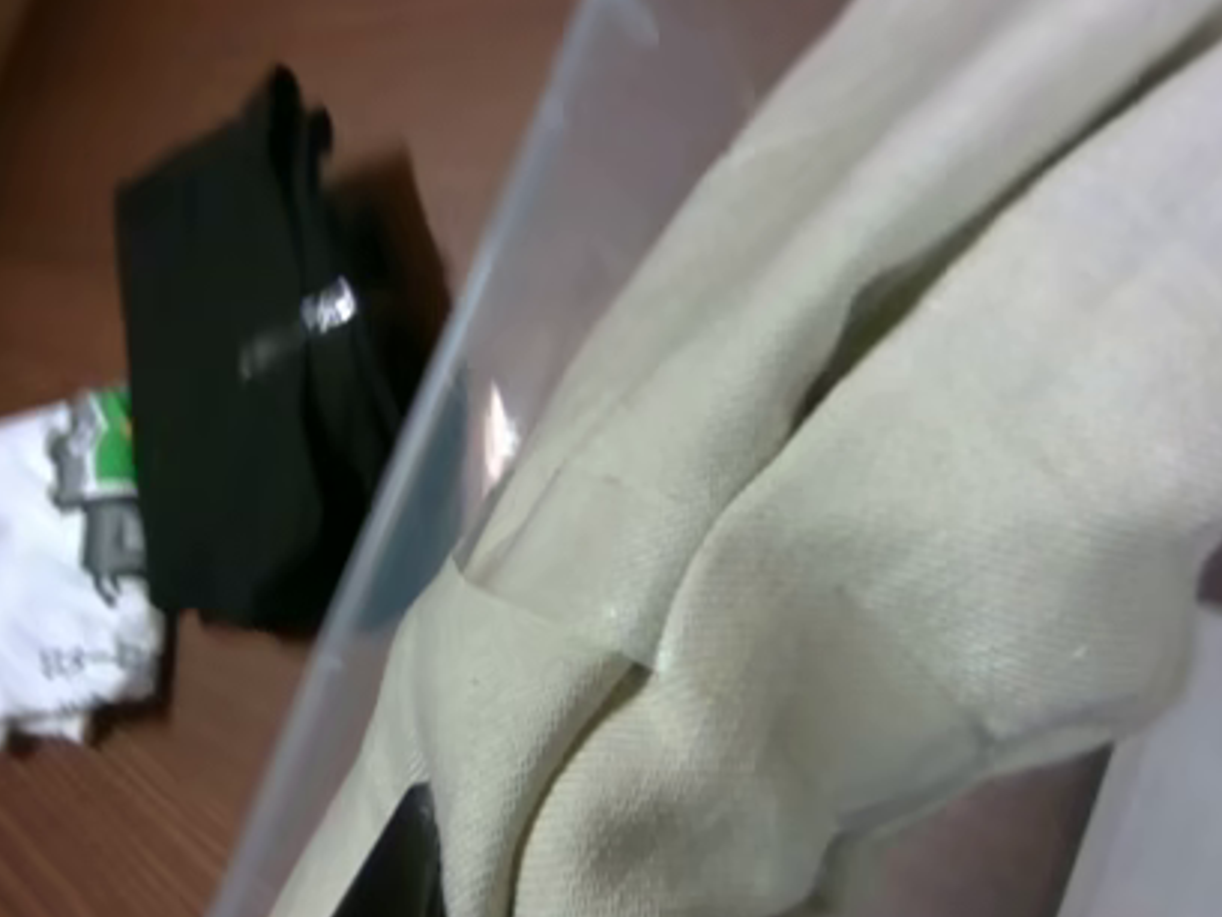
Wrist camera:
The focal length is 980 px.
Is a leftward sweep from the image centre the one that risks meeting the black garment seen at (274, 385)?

yes

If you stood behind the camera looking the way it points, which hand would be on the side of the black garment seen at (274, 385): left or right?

left

